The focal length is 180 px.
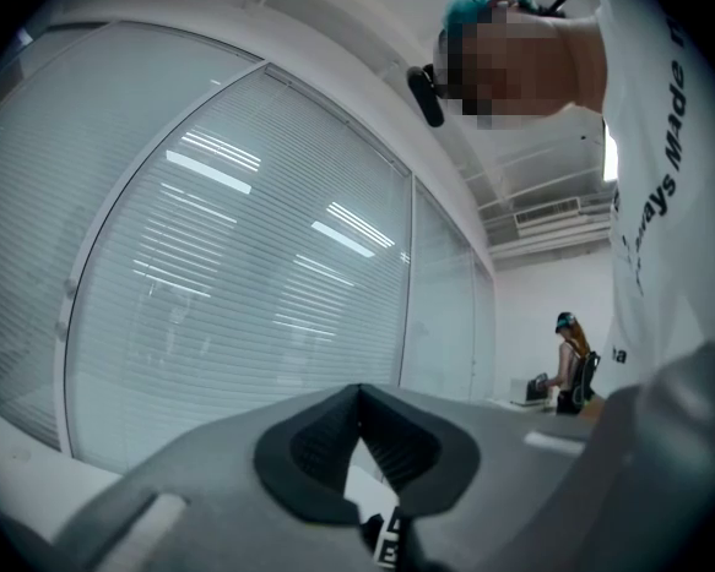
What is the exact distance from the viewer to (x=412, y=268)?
1.176 m

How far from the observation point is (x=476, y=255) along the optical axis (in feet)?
7.589

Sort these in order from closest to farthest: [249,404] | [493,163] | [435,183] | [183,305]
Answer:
[183,305] → [249,404] → [435,183] → [493,163]

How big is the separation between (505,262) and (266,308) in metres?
3.966

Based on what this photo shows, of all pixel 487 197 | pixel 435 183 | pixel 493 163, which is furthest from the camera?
pixel 487 197

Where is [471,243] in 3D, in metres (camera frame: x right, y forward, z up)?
(1.476, 2.190, 0.565)

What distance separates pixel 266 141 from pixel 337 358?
3.378ft

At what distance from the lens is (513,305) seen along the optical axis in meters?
2.666

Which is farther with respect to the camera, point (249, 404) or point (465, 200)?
point (465, 200)

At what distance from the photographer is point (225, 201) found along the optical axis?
1.793 feet

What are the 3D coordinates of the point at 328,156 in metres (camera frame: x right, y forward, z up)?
(-0.152, 0.897, 0.716)

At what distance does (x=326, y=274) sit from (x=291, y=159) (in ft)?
1.893

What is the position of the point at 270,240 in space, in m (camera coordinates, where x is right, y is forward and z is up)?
(-0.322, 0.639, 0.172)

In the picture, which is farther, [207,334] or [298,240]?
[298,240]

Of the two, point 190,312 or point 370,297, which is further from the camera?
point 370,297

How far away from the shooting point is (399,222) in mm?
1189

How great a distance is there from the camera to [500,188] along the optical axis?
2463 mm

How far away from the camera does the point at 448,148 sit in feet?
7.375

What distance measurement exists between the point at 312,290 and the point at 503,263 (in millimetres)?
3761

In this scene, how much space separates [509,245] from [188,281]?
4079 millimetres

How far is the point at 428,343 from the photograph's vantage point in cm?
117.0

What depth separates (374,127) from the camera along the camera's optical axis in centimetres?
120.7

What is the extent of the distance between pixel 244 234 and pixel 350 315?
536 millimetres
